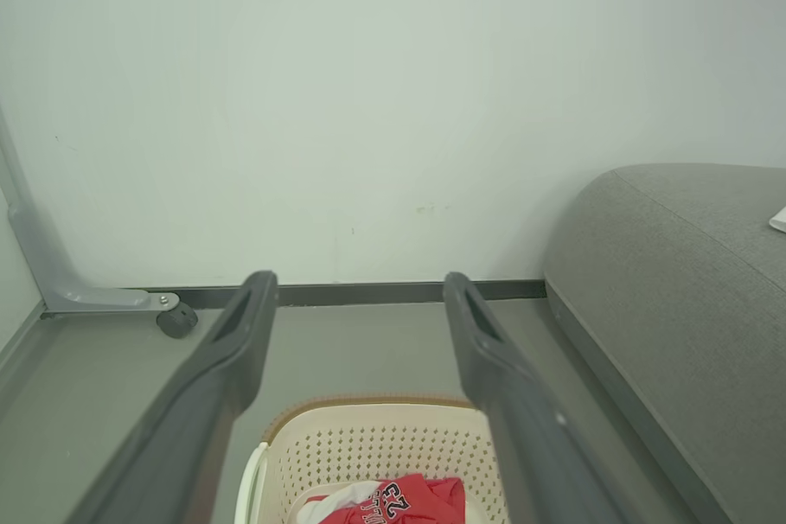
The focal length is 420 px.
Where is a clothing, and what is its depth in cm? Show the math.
Position in the image: (367, 522)
Edges: (297, 518), (464, 518)
Apparent span = 464 − 297 = 167 px
Physical span ≈ 19.1 cm
Distance from the camera = focal length × physical span ÷ apparent span = 420 × 19.1 ÷ 167 = 48.0 cm
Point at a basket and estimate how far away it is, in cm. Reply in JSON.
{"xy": [341, 440], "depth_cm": 48.0}
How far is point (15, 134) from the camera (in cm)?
55.6
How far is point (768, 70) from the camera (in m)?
0.625
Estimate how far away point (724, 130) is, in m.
0.680
